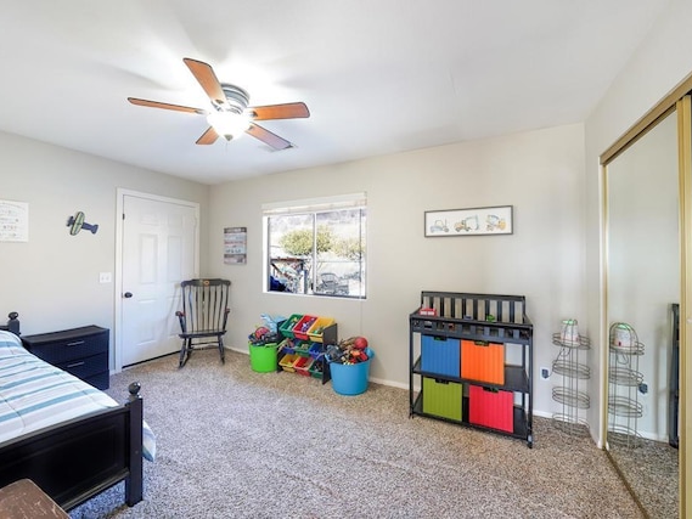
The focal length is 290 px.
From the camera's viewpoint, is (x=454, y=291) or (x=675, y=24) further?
(x=454, y=291)

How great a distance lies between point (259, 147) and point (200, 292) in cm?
238

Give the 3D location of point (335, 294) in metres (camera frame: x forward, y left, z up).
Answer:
(3.53, 0.13, -0.42)

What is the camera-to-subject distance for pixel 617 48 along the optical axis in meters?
1.56

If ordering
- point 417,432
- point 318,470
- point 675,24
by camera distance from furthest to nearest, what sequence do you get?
point 417,432, point 318,470, point 675,24

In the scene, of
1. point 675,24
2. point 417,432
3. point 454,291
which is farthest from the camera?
point 454,291

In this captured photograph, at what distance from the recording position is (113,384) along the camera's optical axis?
3077 mm

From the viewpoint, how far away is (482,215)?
2.68m

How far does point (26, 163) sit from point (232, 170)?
6.10ft

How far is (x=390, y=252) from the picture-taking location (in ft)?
10.2

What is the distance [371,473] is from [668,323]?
179cm

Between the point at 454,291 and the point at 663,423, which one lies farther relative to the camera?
the point at 454,291

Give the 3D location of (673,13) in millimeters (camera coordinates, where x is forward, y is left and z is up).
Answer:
(1263, -1407, 1057)

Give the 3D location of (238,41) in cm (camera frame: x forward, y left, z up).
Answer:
(153, 56, 114)

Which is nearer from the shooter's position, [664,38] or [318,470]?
[664,38]

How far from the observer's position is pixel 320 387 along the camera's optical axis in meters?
3.04

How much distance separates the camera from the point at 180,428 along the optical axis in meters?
2.29

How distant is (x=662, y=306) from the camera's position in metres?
1.49

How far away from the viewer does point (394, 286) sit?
10.2ft

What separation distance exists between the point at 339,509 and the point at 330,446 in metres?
0.53

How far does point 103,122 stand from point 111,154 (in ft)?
3.05

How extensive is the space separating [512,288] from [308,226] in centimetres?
236

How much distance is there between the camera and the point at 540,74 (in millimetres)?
1793
